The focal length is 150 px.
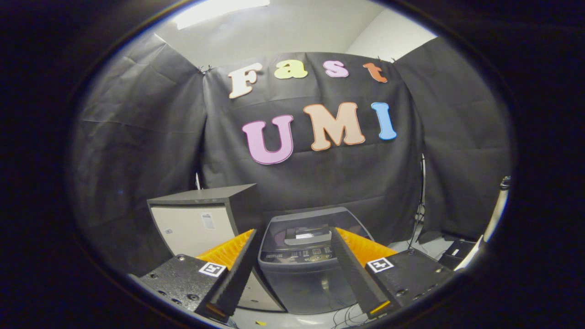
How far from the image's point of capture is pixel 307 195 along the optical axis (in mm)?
840

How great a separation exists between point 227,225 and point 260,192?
0.507m

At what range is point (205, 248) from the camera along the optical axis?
337mm

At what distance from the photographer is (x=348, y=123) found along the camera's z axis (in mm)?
813

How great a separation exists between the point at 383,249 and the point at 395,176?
0.923 meters

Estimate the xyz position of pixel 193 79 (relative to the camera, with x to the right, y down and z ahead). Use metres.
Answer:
(-0.686, -0.704, 0.629)

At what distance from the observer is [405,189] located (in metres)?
0.829

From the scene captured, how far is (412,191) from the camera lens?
32.89 inches

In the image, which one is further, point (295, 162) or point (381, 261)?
point (295, 162)

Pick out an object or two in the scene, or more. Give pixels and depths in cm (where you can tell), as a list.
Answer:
- pale ceiling (292, 32)
- pale pole (496, 215)
- dark box (457, 251)
- square black-and-white marker (212, 269): 5.7 cm
- cabinet (201, 224): 33.5 cm
- washer (304, 265): 33.0 cm

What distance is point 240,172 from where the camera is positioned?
2.733 ft

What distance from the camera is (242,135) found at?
83.0 centimetres

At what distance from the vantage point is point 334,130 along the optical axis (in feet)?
2.667

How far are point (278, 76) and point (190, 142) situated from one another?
74.0 centimetres

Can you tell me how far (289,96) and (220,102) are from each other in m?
0.467

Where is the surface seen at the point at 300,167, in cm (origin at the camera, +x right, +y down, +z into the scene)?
(2.8, -2.4, 82.8)

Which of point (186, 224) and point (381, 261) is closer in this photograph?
point (381, 261)

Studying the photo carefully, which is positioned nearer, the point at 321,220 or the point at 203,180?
the point at 321,220
